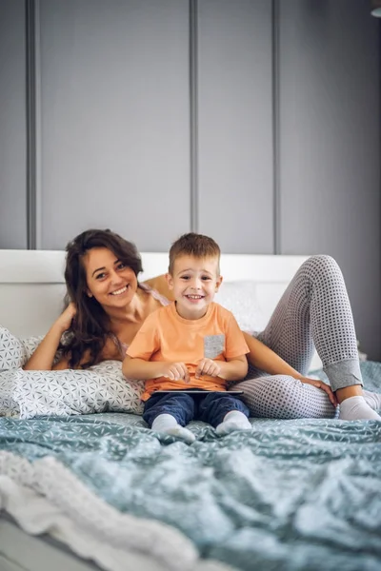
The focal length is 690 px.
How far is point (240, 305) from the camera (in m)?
2.74
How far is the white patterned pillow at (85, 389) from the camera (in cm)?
195.6
